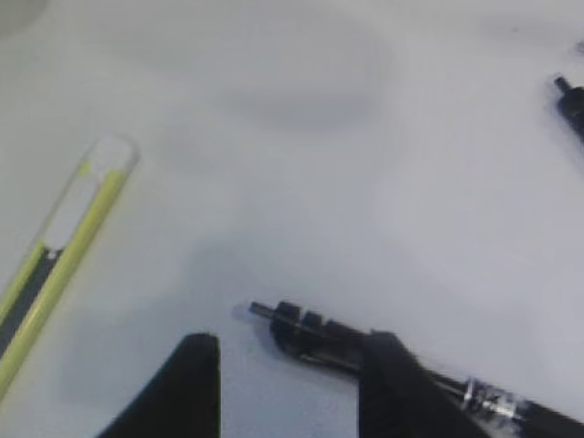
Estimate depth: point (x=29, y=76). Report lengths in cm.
27.5 centimeters
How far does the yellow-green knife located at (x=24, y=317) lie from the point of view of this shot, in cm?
22.2 centimeters
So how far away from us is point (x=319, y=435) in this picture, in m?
0.216 meters
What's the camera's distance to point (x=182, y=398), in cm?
9.3 centimeters
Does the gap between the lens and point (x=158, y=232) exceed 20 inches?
No
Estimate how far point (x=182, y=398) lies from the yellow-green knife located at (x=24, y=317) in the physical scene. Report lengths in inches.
5.8 inches
